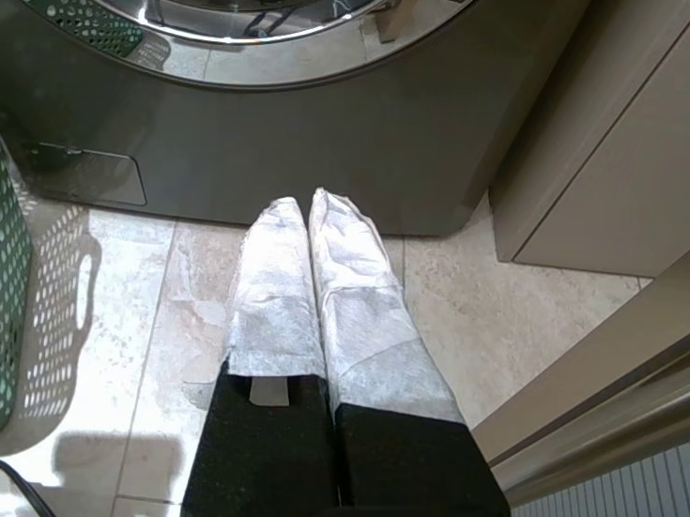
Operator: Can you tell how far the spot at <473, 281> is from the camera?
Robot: About 88.4 centimeters.
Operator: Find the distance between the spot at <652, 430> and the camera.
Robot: About 24.2 centimeters.
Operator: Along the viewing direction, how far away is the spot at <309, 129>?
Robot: About 68.6 centimeters.
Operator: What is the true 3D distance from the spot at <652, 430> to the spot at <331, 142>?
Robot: About 52.0 centimeters.
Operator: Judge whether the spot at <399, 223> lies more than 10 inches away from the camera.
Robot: Yes.
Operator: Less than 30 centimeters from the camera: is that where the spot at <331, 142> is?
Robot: No.
